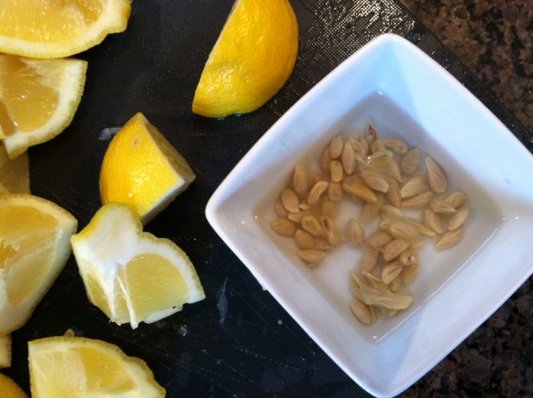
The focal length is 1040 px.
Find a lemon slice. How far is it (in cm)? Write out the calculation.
Position in the image: (132, 269)
Opposite edges: (83, 229), (181, 307)
Size in pixels = sqrt((181 - 83)^2 + (307 - 229)^2) = 125 px
Real size ≈ 4.4 cm
Depth = focal length * real size / size in pixels = 1040 * 4.4 / 125 = 36.6 cm
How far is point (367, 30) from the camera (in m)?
0.380
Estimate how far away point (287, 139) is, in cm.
34.6
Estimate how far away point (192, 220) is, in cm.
38.1
